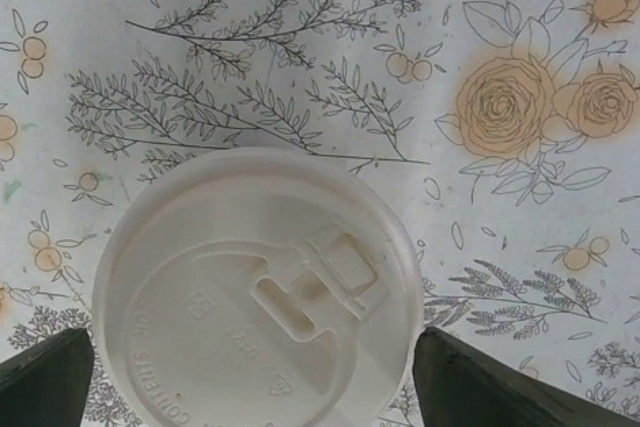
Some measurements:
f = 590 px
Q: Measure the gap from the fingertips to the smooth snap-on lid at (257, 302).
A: 0.010 meters.
